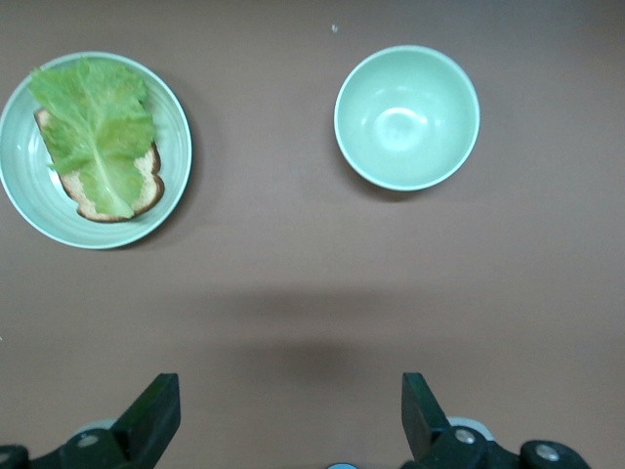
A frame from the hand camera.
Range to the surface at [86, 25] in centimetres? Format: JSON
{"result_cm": 40.8}
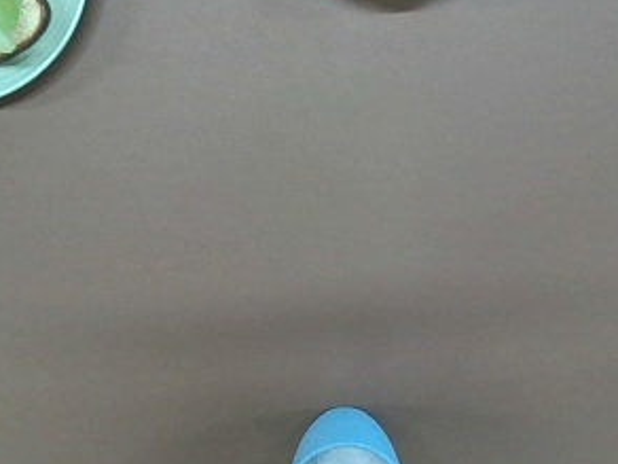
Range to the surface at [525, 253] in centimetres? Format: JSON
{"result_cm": 59.9}
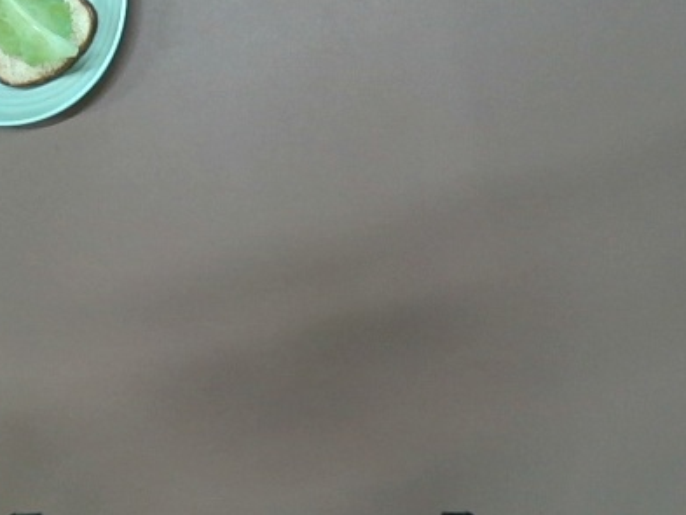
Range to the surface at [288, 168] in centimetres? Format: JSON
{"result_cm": 53.9}
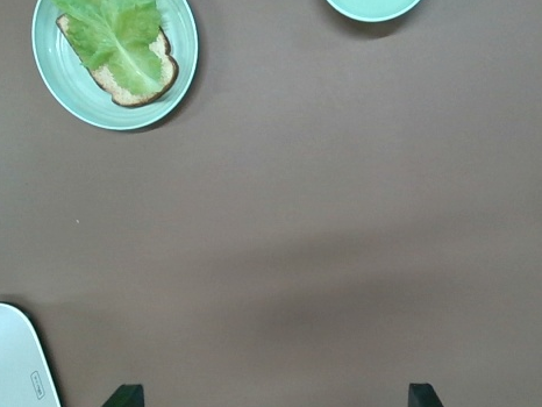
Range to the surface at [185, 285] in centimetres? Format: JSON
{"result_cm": 61.5}
